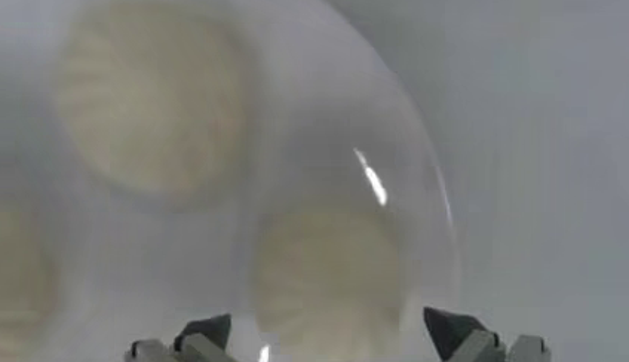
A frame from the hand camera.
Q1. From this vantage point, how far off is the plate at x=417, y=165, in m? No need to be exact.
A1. Approximately 0.27 m.

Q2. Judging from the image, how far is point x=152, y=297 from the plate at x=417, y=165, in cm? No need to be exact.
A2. Roughly 15 cm in a straight line.

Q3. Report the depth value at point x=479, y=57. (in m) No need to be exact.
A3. Around 0.30 m.

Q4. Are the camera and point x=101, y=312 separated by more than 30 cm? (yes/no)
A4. No

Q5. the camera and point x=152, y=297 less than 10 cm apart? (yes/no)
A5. No

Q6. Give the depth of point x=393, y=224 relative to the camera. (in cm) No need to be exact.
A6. Somewhere near 27 cm.

